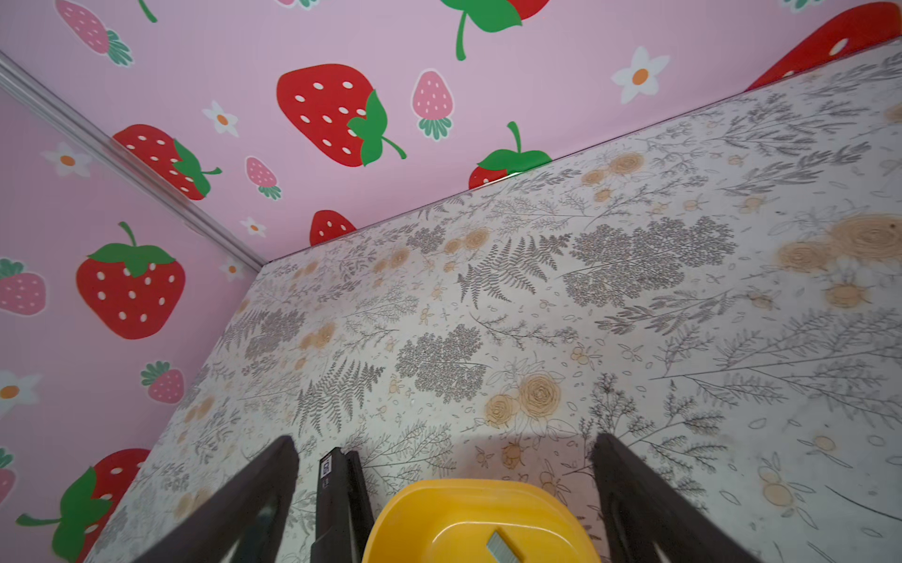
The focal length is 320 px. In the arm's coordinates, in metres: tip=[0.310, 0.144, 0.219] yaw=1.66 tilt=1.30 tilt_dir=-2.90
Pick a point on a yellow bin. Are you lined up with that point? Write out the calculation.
Yellow bin: at (439, 521)
Going straight down, the gripper lands at: (577, 541)
Error right in the picture ≈ -0.108 m
Error up in the picture ≈ 0.021 m
Picture right, in the arm's axes = (cos(yaw), sin(yaw)) = (cos(1.66), sin(1.66)) = (-0.089, 0.996)
Picture up, in the arm's axes = (-sin(yaw), cos(yaw)) = (-0.996, -0.089)
Move = error right × picture right + error up × picture up = -0.108 × (-0.089, 0.996) + 0.021 × (-0.996, -0.089) = (-0.011, -0.109) m
Goal = tip + move = (0.310, 0.144) + (-0.011, -0.109) = (0.299, 0.035) m
Length of the move = √((-0.011)² + (-0.109)²) = 0.110 m
Lined up (within 0.02 m)? 0.110 ≥ 0.02, so no
